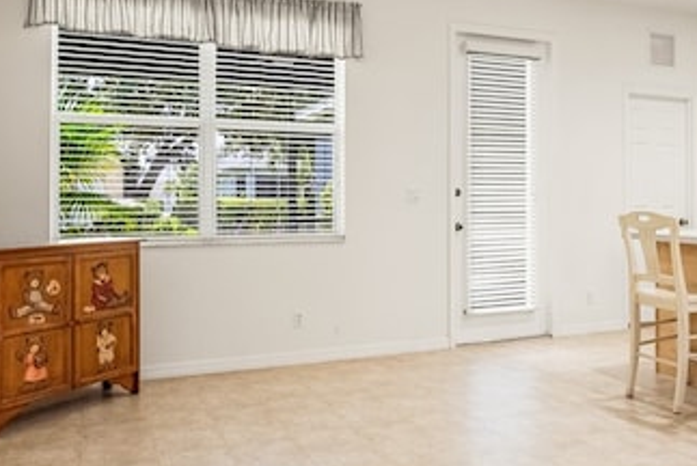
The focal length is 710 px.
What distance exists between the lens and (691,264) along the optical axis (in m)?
4.14

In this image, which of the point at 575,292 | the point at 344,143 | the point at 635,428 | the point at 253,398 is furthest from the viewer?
the point at 575,292

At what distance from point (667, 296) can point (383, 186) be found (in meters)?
2.09

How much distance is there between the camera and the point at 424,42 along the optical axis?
512 cm

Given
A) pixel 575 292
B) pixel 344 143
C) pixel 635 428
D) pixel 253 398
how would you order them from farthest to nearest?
pixel 575 292 > pixel 344 143 > pixel 253 398 > pixel 635 428

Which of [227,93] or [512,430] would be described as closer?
[512,430]

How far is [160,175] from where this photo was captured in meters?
4.50

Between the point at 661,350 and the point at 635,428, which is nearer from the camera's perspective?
the point at 635,428

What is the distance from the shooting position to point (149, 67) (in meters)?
4.47

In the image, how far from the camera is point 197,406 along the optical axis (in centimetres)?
392

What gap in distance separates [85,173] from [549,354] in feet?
10.8

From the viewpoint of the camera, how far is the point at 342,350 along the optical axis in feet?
16.3

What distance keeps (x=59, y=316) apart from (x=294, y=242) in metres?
1.54

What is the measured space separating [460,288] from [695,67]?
3.13 meters

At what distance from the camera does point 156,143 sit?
14.7ft

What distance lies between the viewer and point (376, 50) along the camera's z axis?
4969 millimetres

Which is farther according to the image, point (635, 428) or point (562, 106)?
point (562, 106)

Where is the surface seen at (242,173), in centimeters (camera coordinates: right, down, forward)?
(-67, -39, 469)

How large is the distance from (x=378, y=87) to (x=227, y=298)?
5.81 feet

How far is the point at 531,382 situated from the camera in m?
4.27

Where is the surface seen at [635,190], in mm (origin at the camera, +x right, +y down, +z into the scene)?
(2515, -371, 6016)

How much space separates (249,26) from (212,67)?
35 centimetres

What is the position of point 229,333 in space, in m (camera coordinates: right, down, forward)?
(-0.74, 0.63, 4.67)
